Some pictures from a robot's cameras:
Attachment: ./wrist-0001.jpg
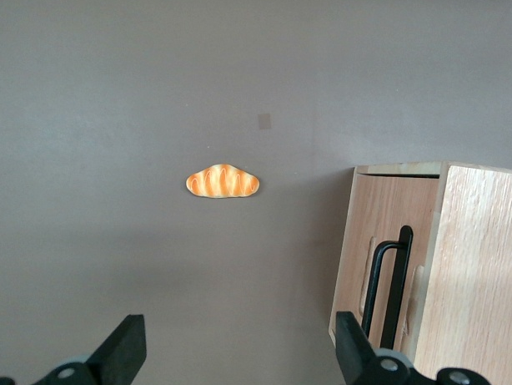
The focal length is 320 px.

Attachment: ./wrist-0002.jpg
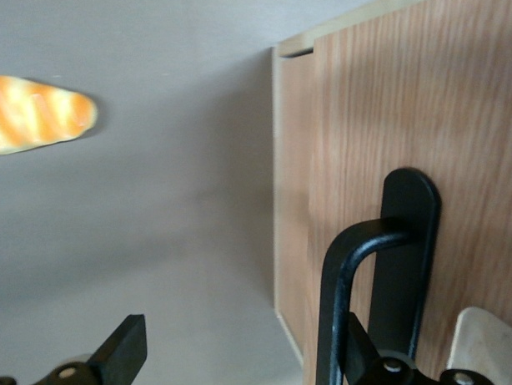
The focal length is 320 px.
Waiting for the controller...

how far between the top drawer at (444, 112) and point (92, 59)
12.0 in

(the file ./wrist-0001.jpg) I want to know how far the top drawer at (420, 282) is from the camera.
12.9 in

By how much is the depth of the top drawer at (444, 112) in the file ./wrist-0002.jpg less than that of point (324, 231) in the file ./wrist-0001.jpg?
20.0 in

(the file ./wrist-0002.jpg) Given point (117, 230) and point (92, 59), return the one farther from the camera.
Point (117, 230)

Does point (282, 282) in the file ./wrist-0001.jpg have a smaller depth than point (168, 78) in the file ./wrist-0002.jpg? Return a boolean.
False

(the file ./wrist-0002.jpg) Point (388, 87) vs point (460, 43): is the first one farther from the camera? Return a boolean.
True

